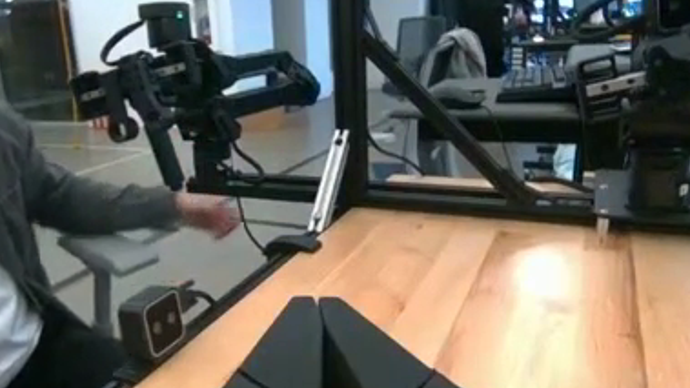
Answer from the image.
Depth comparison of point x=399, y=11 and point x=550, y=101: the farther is point x=399, y=11.
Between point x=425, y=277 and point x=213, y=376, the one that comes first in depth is point x=213, y=376.
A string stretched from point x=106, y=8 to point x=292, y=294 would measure 476.5 centimetres.
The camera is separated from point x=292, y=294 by 57.3 centimetres.
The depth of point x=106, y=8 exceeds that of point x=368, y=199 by 380.3 centimetres.
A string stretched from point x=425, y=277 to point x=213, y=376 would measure 25.1 centimetres.
